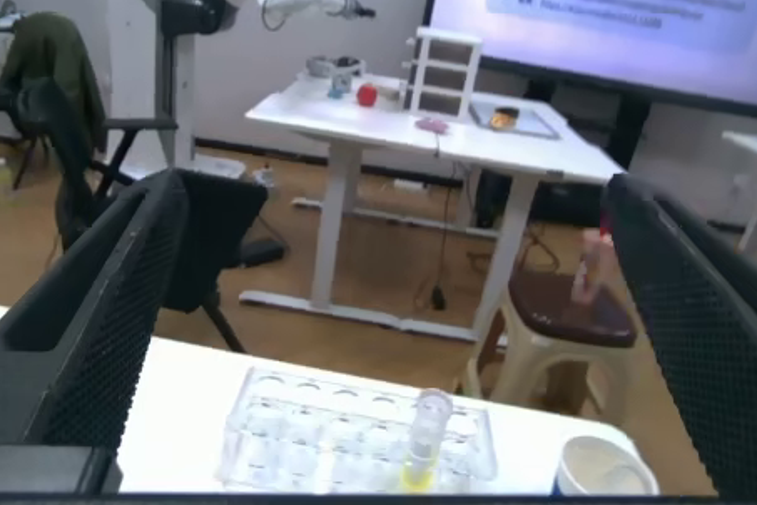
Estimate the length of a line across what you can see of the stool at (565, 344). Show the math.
Actual span ≈ 40.1 cm
Opposite edges: (487, 330), (630, 357)
Span in the image = √((630 − 487)² + (357 − 330)²) = 146 px
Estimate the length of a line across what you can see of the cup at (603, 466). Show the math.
Actual span ≈ 7.5 cm
Opposite edges: (558, 466), (645, 466)
Span in the image = 645 − 558 = 87 px
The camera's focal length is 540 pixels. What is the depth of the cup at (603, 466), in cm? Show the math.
Distance from the camera = focal length × actual span / span in the image = 540 × 7.5 / 87 = 46.6 cm
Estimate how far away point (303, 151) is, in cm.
353.3
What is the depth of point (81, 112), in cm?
269.8
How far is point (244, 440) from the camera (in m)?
0.51
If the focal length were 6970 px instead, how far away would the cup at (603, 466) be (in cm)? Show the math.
Distance from the camera = focal length × actual span / span in the image = 6970 × 7.5 / 87 = 600.9 cm
